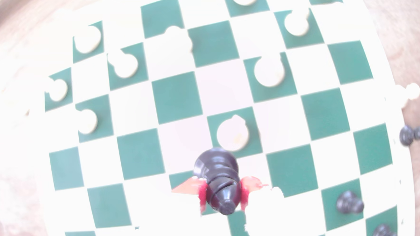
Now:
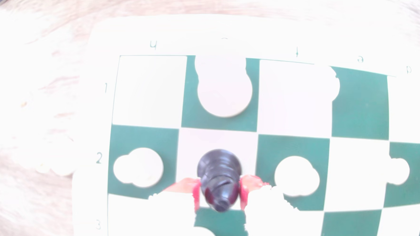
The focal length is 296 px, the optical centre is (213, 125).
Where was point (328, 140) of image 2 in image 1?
[144, 43]
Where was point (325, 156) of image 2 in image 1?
[144, 51]
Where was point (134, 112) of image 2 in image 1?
[54, 66]
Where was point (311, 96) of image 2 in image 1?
[131, 26]
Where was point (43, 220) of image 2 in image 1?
[17, 148]
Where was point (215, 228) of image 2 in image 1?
[94, 108]
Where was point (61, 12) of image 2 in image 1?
[18, 36]
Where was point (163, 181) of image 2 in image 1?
[68, 93]
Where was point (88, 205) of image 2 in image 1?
[37, 124]
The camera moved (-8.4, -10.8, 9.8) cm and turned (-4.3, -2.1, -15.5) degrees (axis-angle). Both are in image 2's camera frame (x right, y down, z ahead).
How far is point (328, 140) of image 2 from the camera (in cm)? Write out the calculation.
Same point in image 1: (144, 43)
Lens distortion: too large to triangulate
Depth by eye ≈ 13.7 cm
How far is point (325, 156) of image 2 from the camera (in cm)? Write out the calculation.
Same point in image 1: (144, 51)
Lens distortion: too large to triangulate
Depth by eye ≈ 13.6 cm
